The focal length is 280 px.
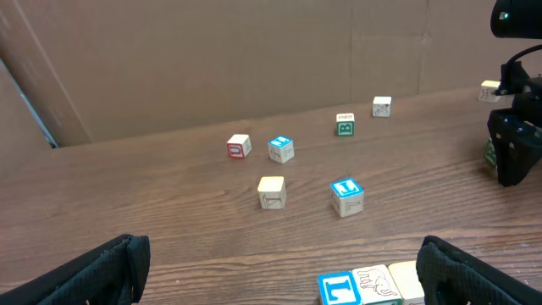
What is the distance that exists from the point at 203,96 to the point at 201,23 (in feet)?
0.481

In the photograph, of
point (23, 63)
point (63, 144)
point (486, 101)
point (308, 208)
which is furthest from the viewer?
point (63, 144)

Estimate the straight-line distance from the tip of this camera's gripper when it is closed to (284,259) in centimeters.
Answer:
20.2

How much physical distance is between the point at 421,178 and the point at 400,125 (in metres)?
0.152

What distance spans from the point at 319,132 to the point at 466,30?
14.01 inches

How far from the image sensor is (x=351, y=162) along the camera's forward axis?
1.343ft

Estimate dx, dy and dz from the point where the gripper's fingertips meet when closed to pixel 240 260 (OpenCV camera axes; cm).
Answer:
(-3.2, 7.9, 19.4)

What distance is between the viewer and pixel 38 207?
17.24 inches

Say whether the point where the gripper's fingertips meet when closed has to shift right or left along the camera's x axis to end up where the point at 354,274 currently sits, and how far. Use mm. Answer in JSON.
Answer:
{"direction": "right", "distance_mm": 69}

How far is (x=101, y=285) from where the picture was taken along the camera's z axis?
0.074m

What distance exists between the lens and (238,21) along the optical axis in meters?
0.523

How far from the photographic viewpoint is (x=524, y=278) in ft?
0.752

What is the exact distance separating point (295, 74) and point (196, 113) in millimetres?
238

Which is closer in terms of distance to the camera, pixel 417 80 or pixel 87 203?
pixel 87 203

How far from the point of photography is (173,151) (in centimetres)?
53.3

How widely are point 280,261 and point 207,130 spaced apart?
1.234 ft

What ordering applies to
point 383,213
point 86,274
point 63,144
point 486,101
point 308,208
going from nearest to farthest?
point 86,274
point 383,213
point 308,208
point 486,101
point 63,144

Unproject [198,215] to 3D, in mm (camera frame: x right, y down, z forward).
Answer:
(-97, 82, 361)

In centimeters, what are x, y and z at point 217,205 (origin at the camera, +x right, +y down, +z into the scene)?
(-7.4, 7.1, 37.2)

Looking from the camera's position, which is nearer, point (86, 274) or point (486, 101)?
point (86, 274)

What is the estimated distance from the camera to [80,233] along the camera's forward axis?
1.204 ft

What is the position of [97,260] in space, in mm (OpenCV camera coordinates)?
(-47, 29, 73)

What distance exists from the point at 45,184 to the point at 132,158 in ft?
0.513

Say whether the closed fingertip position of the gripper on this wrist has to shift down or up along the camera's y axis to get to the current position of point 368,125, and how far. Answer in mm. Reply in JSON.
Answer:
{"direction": "up", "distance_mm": 84}

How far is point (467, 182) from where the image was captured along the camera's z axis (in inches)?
13.19

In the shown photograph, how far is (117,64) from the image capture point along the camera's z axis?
0.569 m

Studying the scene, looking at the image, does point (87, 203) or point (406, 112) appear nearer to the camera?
point (87, 203)
